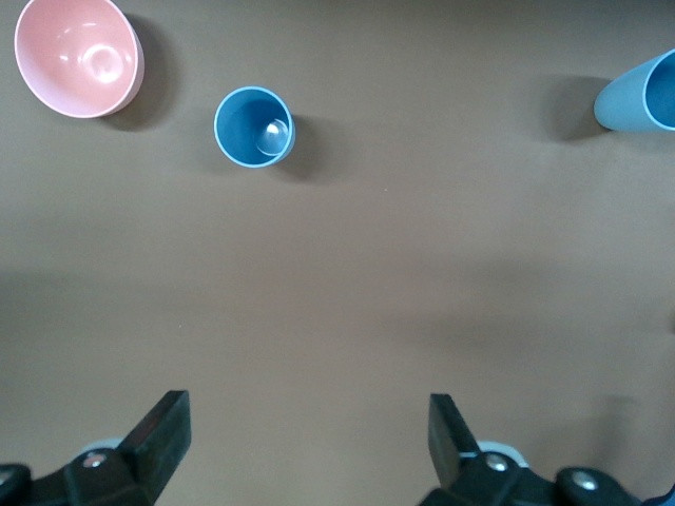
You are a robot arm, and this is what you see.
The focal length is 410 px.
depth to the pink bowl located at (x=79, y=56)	18.9 inches.
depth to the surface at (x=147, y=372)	23.0 inches.
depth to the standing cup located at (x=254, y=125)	19.7 inches.
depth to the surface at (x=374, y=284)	21.5 inches.
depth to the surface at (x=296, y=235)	21.1 inches.
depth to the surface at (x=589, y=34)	18.8 inches.
